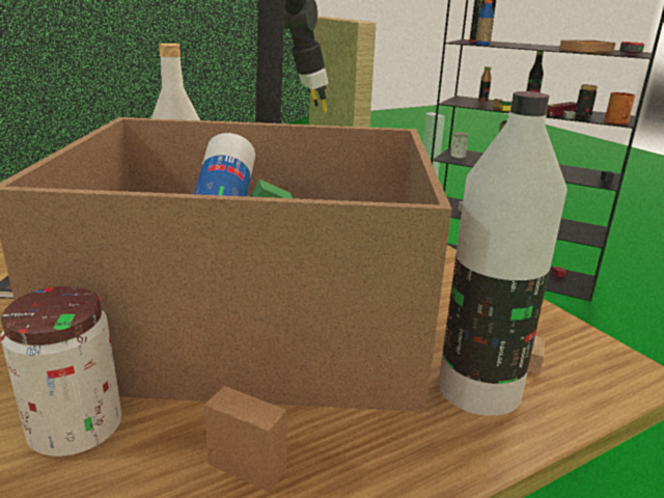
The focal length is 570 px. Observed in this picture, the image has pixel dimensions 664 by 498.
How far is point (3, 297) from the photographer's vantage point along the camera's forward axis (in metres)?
0.752

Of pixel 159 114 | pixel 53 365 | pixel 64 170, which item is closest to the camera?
pixel 53 365

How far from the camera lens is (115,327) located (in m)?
0.546

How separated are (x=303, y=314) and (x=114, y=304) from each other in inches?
7.03

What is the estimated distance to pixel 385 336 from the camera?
0.540 metres

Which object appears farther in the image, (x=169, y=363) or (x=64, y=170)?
(x=64, y=170)

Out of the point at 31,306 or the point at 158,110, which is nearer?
the point at 31,306

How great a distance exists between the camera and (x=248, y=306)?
531 mm

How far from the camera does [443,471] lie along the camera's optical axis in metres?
0.505

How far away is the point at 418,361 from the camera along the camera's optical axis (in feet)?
1.806

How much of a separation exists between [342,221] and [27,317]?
273 millimetres

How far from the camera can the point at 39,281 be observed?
0.528 metres

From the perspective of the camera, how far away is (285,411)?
0.471 metres

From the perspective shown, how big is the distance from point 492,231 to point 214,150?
0.348 metres

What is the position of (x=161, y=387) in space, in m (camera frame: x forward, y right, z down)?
(0.574, -0.173, 0.140)

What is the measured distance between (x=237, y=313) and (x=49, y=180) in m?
0.240

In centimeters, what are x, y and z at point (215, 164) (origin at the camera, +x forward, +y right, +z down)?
(65.8, -13.6, -9.8)

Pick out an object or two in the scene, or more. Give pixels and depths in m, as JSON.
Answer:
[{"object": "jar", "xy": [61, 369], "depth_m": 0.466}, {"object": "box", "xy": [247, 437], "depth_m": 0.464}, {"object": "bottle", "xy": [502, 263], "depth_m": 0.504}]
